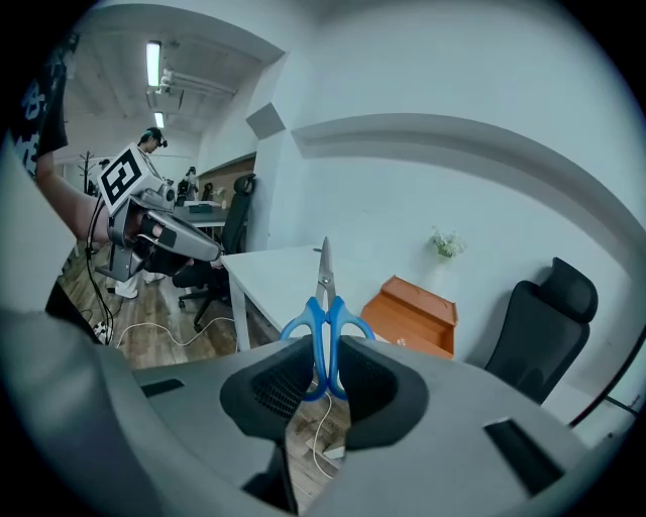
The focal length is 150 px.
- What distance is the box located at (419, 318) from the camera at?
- Around 38.5cm.
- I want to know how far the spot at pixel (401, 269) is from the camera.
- Around 68.1cm.
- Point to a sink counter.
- Sink counter not visible.
